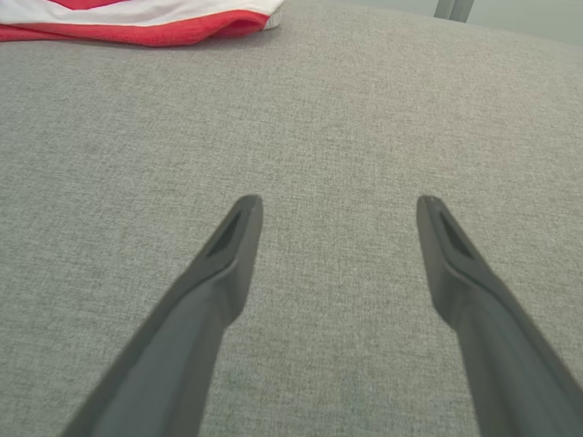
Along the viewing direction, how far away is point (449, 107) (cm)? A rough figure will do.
Around 27 cm.
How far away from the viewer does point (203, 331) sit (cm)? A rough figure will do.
Around 8 cm.
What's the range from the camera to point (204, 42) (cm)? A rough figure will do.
Around 30 cm.
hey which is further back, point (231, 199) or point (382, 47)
Point (382, 47).
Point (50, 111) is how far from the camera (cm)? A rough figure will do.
Around 24 cm.
